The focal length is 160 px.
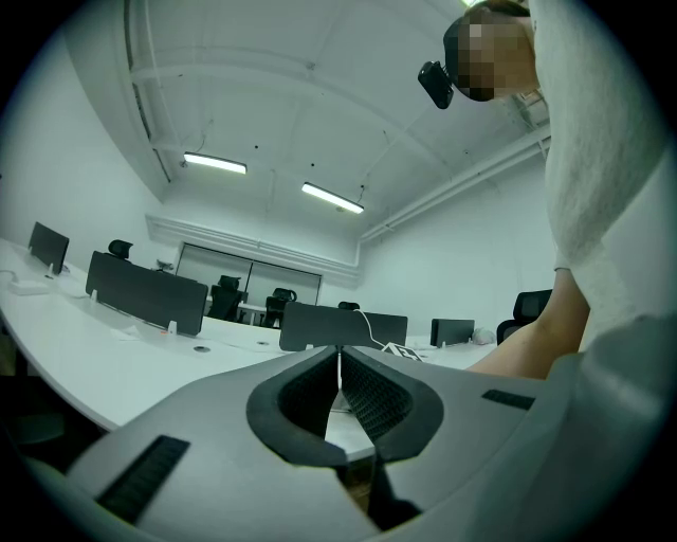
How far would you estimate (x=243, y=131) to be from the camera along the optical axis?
75.14 inches

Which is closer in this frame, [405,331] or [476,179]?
[405,331]

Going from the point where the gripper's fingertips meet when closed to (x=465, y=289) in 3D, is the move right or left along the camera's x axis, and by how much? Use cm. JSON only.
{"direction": "right", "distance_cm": 174.4}

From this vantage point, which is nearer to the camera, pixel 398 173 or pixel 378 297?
pixel 398 173

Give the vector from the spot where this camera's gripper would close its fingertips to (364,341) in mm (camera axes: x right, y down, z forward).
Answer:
(140, 354, 742)

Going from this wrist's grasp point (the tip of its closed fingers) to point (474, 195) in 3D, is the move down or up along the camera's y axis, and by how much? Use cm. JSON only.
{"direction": "up", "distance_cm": 120.2}

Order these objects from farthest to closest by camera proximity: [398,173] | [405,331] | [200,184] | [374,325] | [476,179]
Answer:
[200,184] → [398,173] → [476,179] → [405,331] → [374,325]

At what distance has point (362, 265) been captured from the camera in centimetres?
429.9

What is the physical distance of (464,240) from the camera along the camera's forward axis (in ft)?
6.504

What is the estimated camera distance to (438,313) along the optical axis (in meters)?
2.125

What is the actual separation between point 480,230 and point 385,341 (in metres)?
2.165

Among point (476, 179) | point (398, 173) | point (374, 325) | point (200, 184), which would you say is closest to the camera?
point (374, 325)

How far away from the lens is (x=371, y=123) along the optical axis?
1.653 metres

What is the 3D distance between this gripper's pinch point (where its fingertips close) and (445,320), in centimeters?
146.0

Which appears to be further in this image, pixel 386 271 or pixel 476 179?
pixel 386 271

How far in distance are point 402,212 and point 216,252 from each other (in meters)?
4.124

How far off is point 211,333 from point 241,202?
3.470 m

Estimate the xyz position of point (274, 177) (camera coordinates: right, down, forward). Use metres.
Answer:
(-1.224, -1.775, 2.707)

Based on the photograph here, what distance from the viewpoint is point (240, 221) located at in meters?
3.131

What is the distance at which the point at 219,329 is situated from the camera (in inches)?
31.74

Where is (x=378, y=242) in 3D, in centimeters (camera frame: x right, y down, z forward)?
(99.4, -66.4, 388.5)

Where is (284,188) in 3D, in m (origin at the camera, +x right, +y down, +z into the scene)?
(-1.158, -1.725, 3.112)

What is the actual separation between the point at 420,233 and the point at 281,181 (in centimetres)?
291.7

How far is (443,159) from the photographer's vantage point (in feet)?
6.447

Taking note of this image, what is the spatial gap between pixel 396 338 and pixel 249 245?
3213 mm

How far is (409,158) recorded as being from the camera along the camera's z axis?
2.141 meters

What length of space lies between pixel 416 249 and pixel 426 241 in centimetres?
24.6
